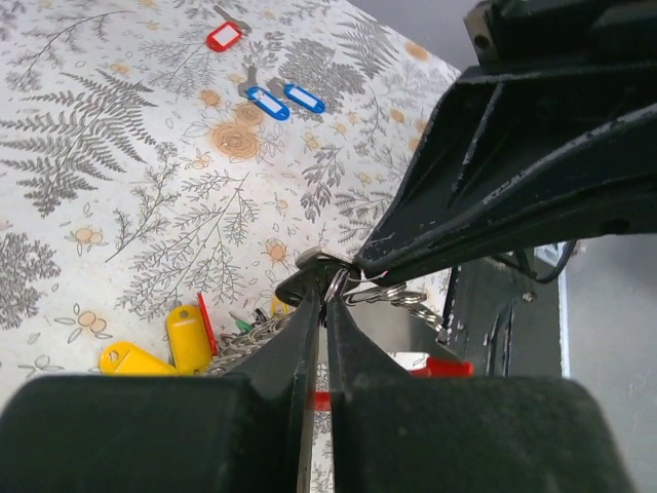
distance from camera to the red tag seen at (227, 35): 16.7 in
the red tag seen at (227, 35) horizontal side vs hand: Left
